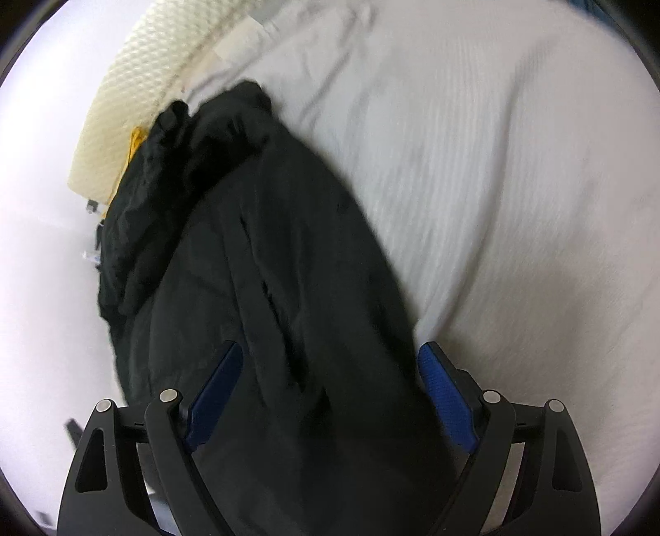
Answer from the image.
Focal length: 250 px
[request] Please identify which of pixel 421,121 and pixel 295,59 is nearest the camera.
[reply] Pixel 421,121
[request] Please identify which of pixel 363,357 and pixel 519,410 is nearest the camera.
[reply] Pixel 519,410
[request] Please identify which of pixel 171,92 and pixel 506,111 is nearest the camera.
[reply] Pixel 506,111
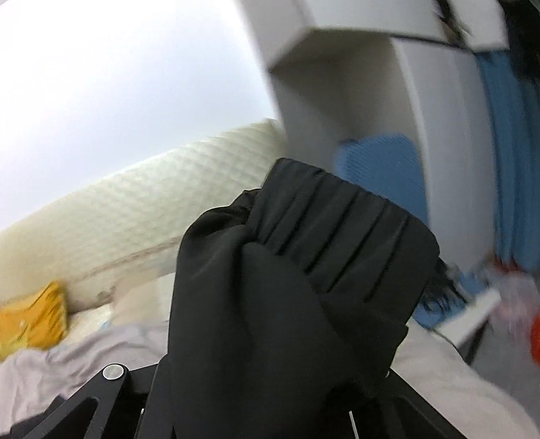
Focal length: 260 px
[request] Please identify which of pixel 305,157 and pixel 128,179 is nearest the camera.
[reply] Pixel 128,179
[request] Please identify which of pixel 158,345 and pixel 57,126 is nearest the camera.
[reply] Pixel 158,345
